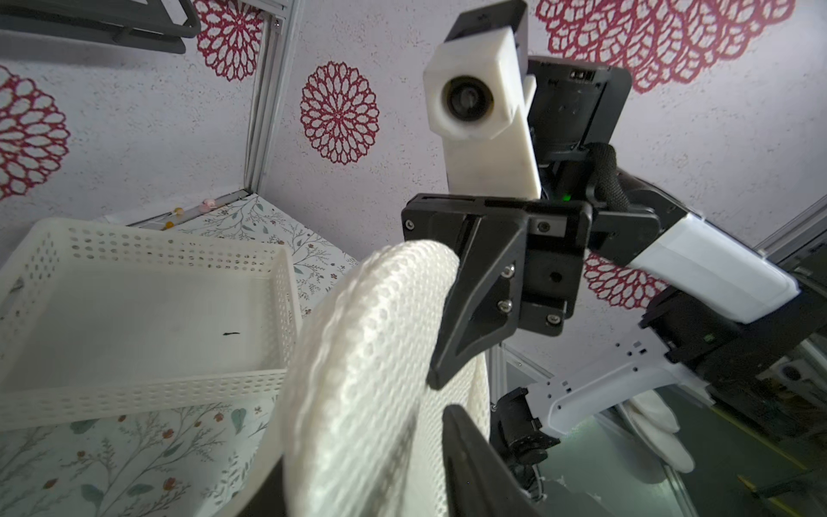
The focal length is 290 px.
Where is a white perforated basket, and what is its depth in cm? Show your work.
Pixel: (144, 320)
Edges: (150, 230), (150, 410)
Apparent size = 410 - 230 = 180 px
Actual size ≈ 26.9 cm
Distance from the camera = focal length * actual size / apparent size = 290 * 26.9 / 180 = 43.3 cm
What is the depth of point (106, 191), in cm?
49.8
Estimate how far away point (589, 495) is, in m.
0.563
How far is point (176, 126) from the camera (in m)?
0.554
